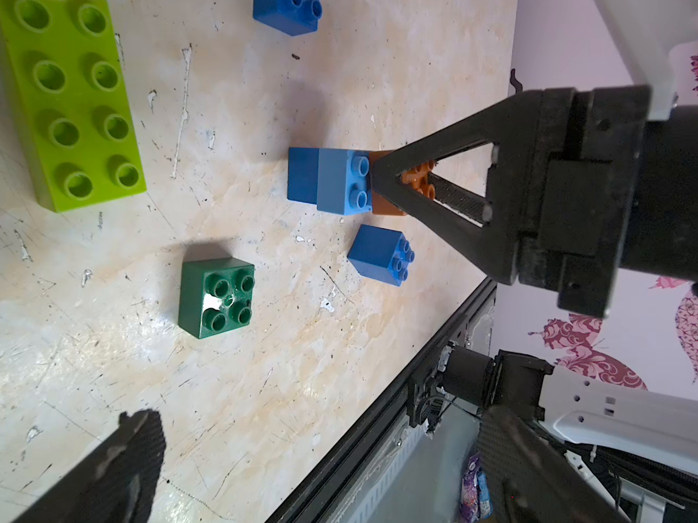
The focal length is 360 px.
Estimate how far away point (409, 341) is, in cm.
43.4
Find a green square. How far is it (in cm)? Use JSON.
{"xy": [215, 302], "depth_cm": 17.6}
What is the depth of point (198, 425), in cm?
20.3
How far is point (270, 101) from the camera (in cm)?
20.9
